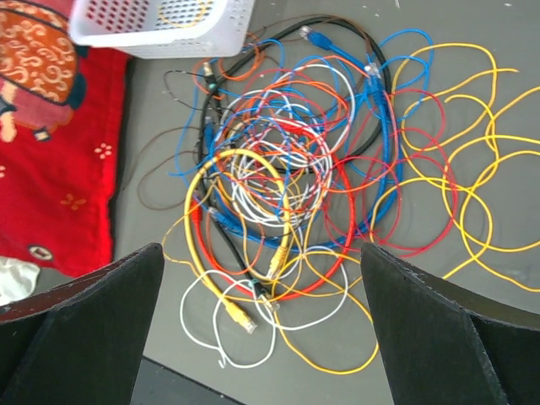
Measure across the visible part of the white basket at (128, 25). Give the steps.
Real size ~ 24.7 cm
Edges: (69, 29), (246, 29)
Size in the image = 246 - 69 = 177 px
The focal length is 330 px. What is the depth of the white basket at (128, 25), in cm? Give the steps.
Distance from the camera = focal length * real size / size in the image = 330 * 24.7 / 177 = 46.1 cm
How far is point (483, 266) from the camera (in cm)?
30.4
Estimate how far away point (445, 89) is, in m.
0.344
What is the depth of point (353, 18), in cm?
40.1
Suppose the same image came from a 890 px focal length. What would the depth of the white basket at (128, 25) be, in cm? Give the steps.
Distance from the camera = focal length * real size / size in the image = 890 * 24.7 / 177 = 124.2 cm
